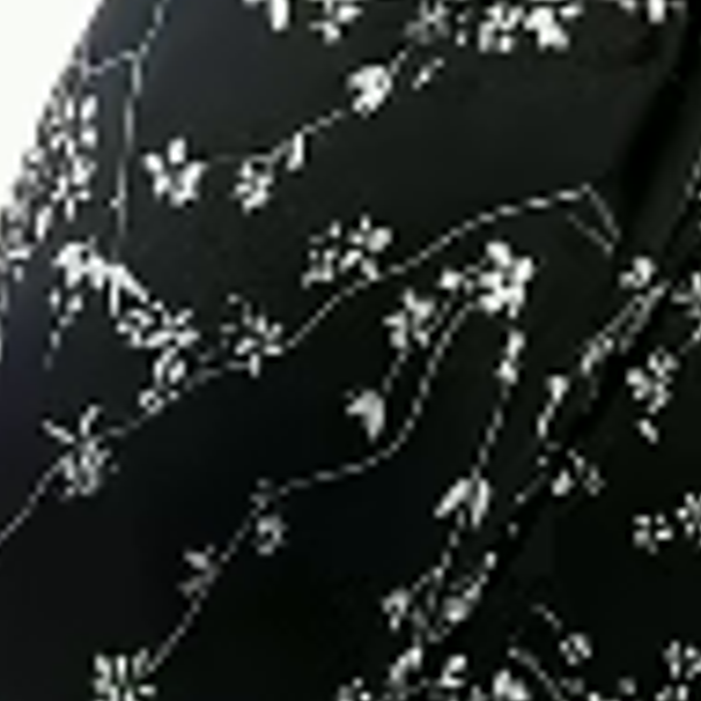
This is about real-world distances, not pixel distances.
Straight-line distance, the spot at pixel x=313, y=269 to the spot at pixel x=106, y=298: 31 mm.
From the viewpoint of this photo, the spot at pixel x=335, y=498 is 264 mm away.
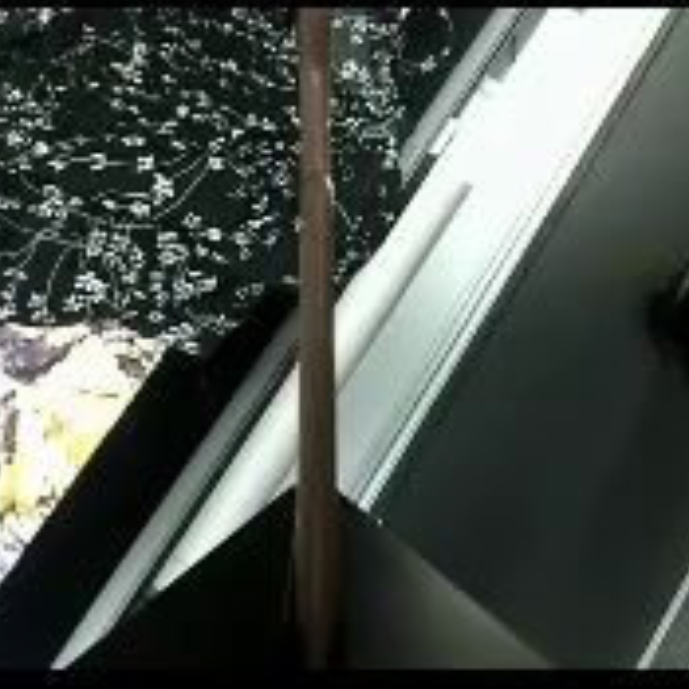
Straight-line distance, the spot at pixel x=561, y=352 to the spot at pixel x=92, y=127: 245 mm.
From the viewpoint of this photo, the spot at pixel x=238, y=37 is 471 mm away.
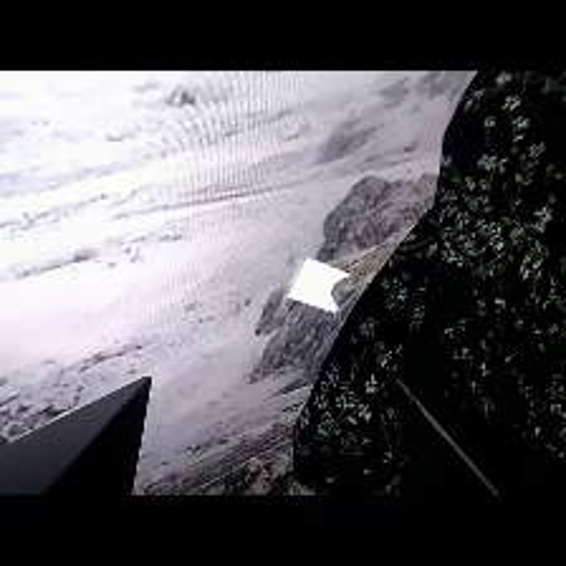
Straight-line distance, the spot at pixel x=304, y=241 to the spot at pixel x=132, y=294: 84 mm.
From the viewpoint of this photo, the spot at pixel x=16, y=238 is 226 mm away.
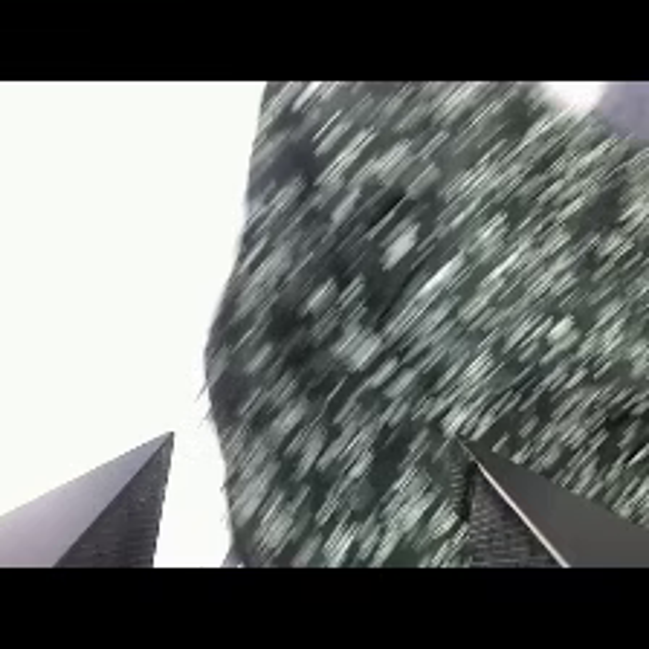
Straight-line distance, the spot at pixel x=99, y=407 to the spot at pixel x=18, y=241: 85 mm.
From the viewpoint of this photo, the spot at pixel x=99, y=407 is 335 mm away.
